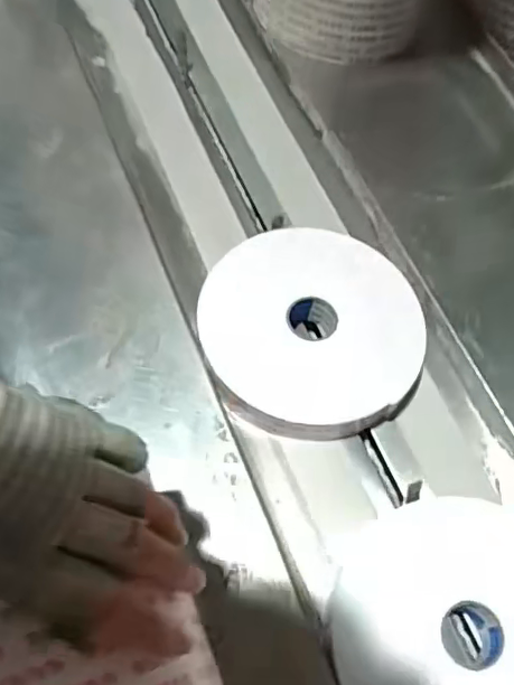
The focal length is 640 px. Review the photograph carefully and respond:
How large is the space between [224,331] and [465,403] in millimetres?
205

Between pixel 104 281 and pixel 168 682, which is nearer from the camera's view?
pixel 168 682

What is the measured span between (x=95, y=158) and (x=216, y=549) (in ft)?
1.18

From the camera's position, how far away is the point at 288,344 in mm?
506

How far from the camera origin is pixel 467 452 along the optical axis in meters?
0.51

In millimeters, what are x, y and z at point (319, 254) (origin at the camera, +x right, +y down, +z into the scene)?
(52, -72, 525)

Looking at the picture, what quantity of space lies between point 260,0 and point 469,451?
20.34 inches

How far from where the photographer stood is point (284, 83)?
645mm

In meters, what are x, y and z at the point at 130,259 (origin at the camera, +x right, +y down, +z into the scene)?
(-0.103, -0.067, 0.525)

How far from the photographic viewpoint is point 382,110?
2.346 feet

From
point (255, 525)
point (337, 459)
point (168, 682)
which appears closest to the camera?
point (168, 682)

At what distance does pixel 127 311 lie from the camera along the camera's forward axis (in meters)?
0.50

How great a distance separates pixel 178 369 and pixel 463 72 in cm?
41.6

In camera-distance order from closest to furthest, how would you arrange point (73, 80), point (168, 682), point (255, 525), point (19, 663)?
point (19, 663) < point (168, 682) < point (255, 525) < point (73, 80)

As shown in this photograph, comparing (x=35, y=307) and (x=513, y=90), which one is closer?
(x=35, y=307)

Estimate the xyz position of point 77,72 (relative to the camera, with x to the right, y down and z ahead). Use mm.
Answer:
(-172, -260, 631)

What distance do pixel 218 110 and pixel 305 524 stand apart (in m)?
0.42

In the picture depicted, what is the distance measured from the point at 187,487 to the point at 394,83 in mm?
489

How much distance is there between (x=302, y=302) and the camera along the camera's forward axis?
0.52 m

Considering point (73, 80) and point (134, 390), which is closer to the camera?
point (134, 390)

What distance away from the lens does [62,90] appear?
60.0cm

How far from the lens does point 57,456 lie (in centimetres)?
25.9

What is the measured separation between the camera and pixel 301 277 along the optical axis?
0.51 meters
